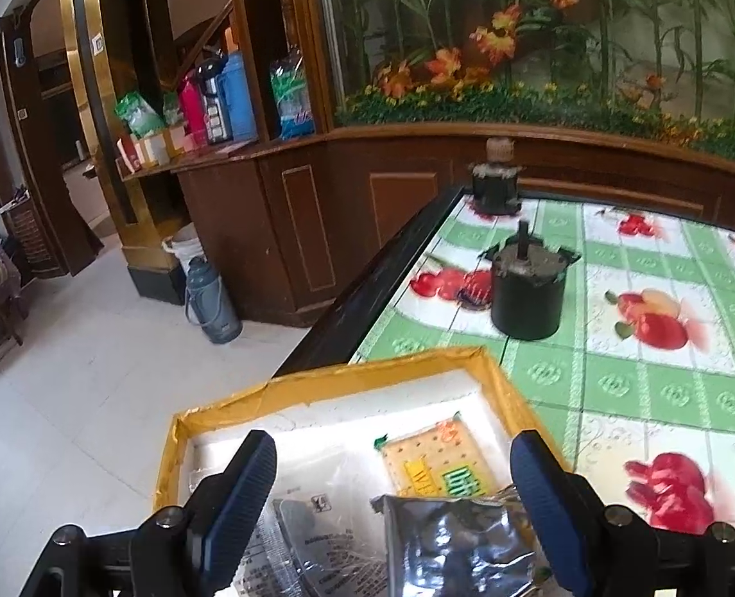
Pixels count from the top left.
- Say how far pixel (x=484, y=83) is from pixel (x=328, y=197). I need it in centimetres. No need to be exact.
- 66 centimetres
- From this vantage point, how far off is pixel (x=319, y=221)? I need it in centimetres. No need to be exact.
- 141 centimetres
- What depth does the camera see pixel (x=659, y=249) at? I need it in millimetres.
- 363 millimetres
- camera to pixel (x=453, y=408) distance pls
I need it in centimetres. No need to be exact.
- 22 centimetres
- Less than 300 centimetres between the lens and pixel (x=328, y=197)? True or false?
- True
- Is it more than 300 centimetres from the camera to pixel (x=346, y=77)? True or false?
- False
